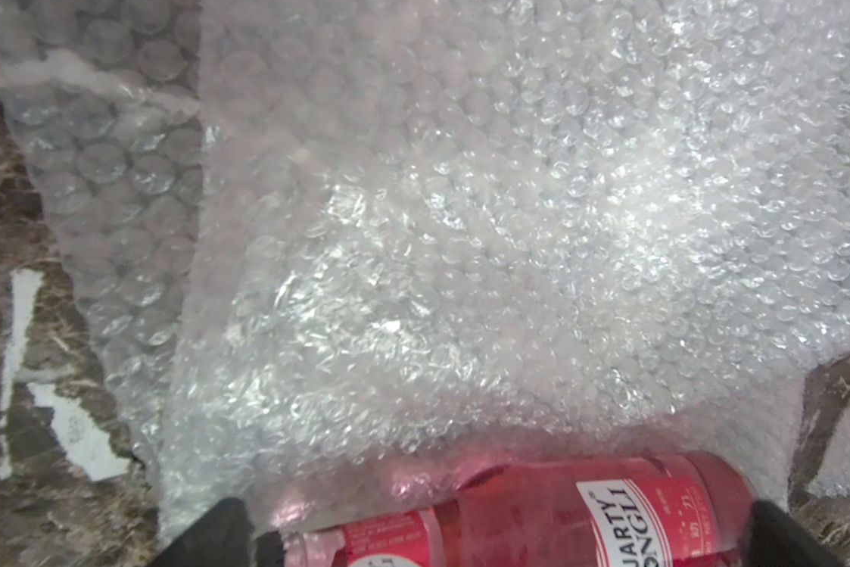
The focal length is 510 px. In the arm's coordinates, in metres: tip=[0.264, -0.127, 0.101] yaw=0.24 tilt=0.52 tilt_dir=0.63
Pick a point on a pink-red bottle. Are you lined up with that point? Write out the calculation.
Pink-red bottle: pixel (552, 543)
Where the gripper would land: (370, 329)
Gap right in the image ≈ 0.046 m
Gap up in the image ≈ -0.066 m
Image right, in the arm's axes = (cos(yaw), sin(yaw)) = (cos(0.24), sin(0.24)) = (0.971, 0.238)
Image up, in the arm's axes = (-sin(yaw), cos(yaw)) = (-0.238, 0.971)
Move = gap right × image right + gap up × image up = 0.046 × (0.971, 0.238) + (-0.066) × (-0.238, 0.971) = (0.060, -0.053) m
New position = tip + move = (0.264, -0.127) + (0.060, -0.053) = (0.324, -0.180) m
Length of the move = √(0.060² + (-0.053)²) = 0.080 m
Lined up (within 0.02 m)? 0.080 ≥ 0.02, so no
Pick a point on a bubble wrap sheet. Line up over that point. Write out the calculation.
Bubble wrap sheet: pixel (608, 151)
Where the gripper would land: (370, 329)
Gap right in the image ≈ 0.096 m
Gap up in the image ≈ 0.051 m
Image right, in the arm's axes = (cos(yaw), sin(yaw)) = (cos(0.24), sin(0.24)) = (0.971, 0.238)
Image up, in the arm's axes = (-sin(yaw), cos(yaw)) = (-0.238, 0.971)
Move = gap right × image right + gap up × image up = 0.096 × (0.971, 0.238) + 0.051 × (-0.238, 0.971) = (0.081, 0.072) m
New position = tip + move = (0.264, -0.127) + (0.081, 0.072) = (0.345, -0.055) m
Length of the move = √(0.081² + 0.072²) = 0.108 m
Lined up before moving (within 0.02 m)? 0.108 ≥ 0.02, so no
